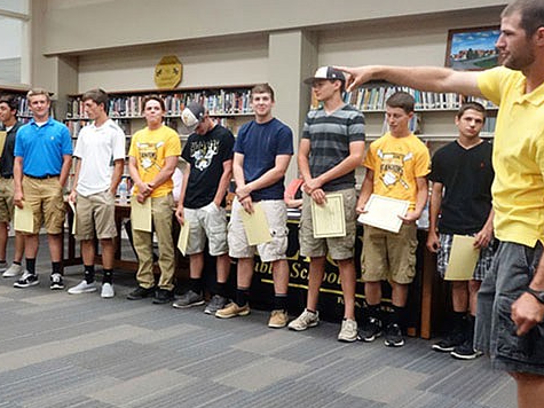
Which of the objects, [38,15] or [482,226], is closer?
[482,226]

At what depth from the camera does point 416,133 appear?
6748 mm

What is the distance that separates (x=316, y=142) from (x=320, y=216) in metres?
0.45

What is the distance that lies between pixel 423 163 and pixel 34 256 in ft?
10.7

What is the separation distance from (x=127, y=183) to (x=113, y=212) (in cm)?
379

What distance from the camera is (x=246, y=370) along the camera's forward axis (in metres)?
3.25

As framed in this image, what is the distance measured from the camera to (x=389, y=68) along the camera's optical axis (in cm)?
214

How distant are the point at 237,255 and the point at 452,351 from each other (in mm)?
1501

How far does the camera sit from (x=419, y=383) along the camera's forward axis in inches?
124

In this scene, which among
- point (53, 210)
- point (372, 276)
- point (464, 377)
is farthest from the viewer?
point (53, 210)

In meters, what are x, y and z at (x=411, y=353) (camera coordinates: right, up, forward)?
(0.80, -0.86, 3.68)

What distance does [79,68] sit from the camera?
9.71m

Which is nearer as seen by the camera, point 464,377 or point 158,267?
point 464,377

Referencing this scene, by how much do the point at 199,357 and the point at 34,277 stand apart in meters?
2.45

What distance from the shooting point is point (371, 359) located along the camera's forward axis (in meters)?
3.53

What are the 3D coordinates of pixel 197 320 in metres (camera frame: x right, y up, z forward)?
(-0.50, -0.78, 4.29)

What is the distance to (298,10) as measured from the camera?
23.8ft

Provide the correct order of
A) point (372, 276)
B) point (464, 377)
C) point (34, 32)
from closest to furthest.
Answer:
point (464, 377) → point (372, 276) → point (34, 32)

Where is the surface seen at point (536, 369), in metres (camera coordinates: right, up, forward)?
(0.73, -0.46, 1.79)

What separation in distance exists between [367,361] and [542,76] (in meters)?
2.09

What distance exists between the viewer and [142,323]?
4151 mm

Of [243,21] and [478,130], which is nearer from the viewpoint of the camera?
[478,130]

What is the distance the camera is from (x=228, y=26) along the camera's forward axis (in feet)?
25.5
